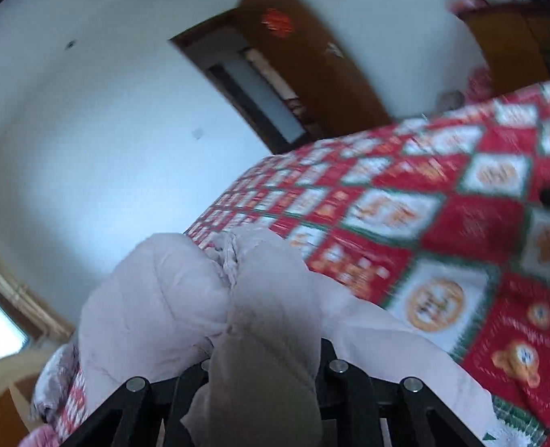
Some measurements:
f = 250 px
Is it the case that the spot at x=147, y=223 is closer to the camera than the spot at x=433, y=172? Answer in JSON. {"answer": false}
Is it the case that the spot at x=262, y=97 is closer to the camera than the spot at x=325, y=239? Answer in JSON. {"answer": false}
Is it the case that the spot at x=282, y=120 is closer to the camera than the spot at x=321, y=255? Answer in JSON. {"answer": false}
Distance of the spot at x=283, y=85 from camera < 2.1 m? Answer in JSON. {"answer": false}
